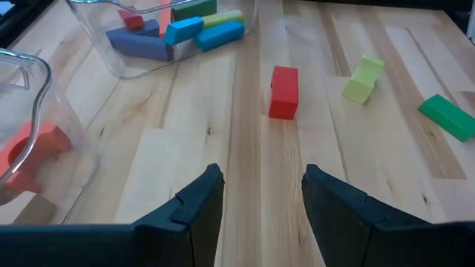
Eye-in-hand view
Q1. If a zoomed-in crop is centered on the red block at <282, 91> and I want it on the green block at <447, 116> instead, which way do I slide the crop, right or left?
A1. Right.

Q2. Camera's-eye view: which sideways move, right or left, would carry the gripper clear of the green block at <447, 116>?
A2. Left.

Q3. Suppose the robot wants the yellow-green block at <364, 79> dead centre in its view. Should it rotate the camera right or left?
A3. Right.

